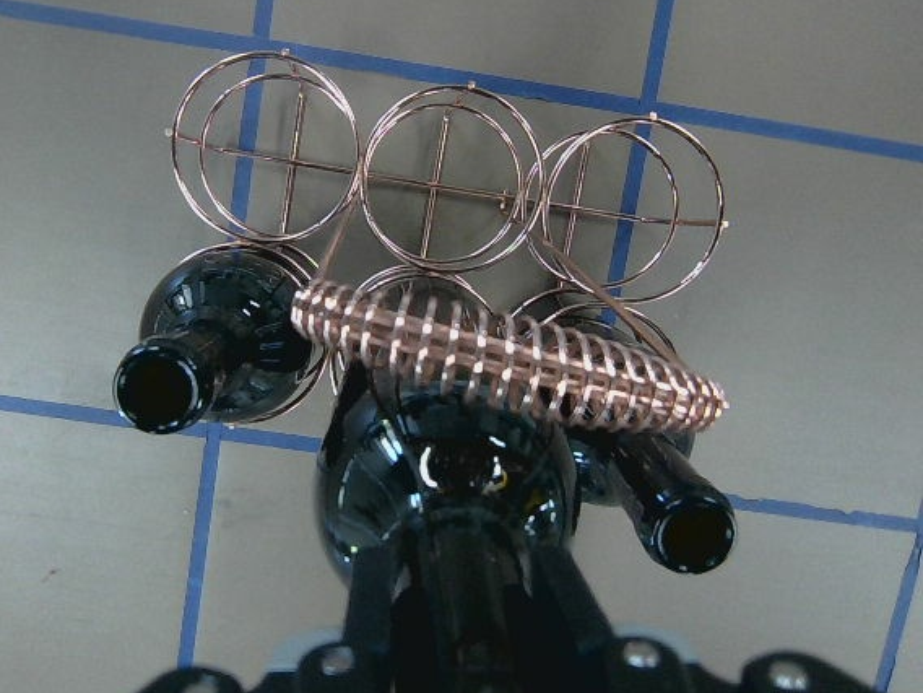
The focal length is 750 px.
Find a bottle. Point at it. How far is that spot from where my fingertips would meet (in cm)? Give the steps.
Where the fingertips would meet: at (463, 595), depth ≈ 16.0 cm
Bottle: at (220, 353), depth ≈ 24.3 cm
Ahead = object depth - fingertip depth = 24.3 - 16.0 = 8.3 cm
Right of the fingertips ≈ -7.3 cm
Down from the fingertips ≈ -4.7 cm
Distance = sqrt(ahead^2 + right^2 + down^2) = sqrt(8.3^2 + (-7.3)^2 + (-4.7)^2) = 12.0 cm
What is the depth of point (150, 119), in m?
0.45
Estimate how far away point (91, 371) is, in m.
0.47
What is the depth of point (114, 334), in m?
0.47
